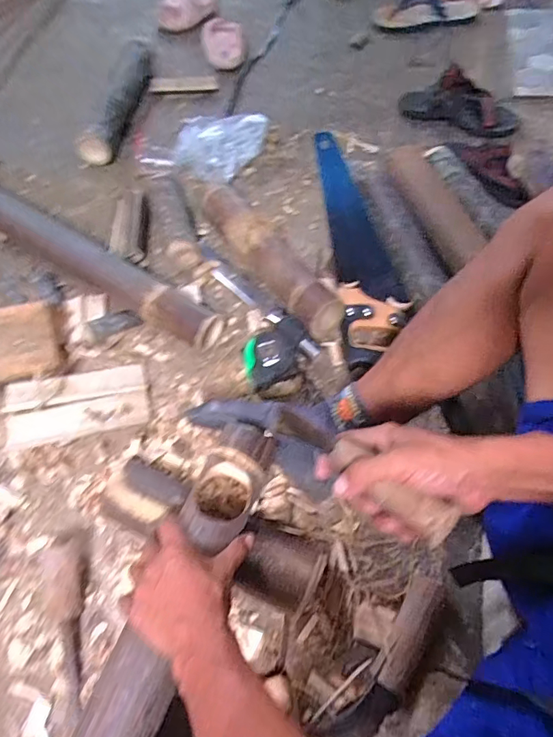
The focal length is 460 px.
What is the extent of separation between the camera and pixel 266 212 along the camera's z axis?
0.867 meters

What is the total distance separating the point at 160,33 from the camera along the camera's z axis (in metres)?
1.129

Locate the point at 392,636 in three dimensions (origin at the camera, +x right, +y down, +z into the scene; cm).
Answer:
(13.5, 31.2, 53.1)

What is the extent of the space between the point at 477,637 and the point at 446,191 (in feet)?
2.311

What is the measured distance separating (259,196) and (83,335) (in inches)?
17.17

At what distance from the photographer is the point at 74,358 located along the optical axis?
678 millimetres

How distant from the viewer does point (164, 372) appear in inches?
27.40

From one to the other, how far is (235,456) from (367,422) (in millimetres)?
164

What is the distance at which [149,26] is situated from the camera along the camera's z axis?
3.670 ft

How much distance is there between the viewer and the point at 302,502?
615mm

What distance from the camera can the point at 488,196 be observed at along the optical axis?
0.826 metres

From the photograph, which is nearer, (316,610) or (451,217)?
(316,610)

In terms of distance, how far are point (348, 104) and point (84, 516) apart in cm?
99.8

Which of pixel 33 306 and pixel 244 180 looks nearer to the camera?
pixel 33 306

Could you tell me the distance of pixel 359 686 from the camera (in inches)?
20.81

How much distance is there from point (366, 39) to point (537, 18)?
16.92 inches

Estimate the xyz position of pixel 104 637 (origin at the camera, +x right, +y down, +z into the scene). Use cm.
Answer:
(-19.8, 30.9, 52.3)

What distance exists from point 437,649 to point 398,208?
0.661m

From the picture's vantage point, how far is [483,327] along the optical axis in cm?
47.7

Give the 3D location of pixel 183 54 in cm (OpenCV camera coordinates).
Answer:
(-23.4, -79.4, 115.2)

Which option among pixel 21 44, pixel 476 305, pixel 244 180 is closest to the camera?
pixel 476 305

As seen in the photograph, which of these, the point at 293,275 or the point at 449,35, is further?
the point at 449,35

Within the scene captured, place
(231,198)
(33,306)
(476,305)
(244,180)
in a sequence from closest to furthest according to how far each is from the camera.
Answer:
(476,305) → (33,306) → (231,198) → (244,180)
